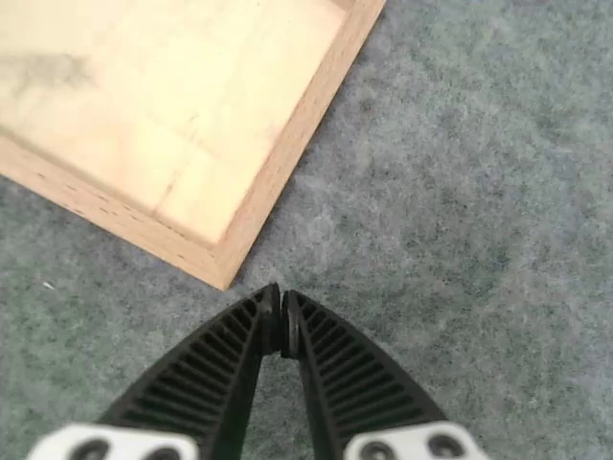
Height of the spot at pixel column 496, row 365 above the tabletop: 0.0cm
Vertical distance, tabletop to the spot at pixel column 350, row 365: 5.0cm
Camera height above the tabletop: 14.4cm
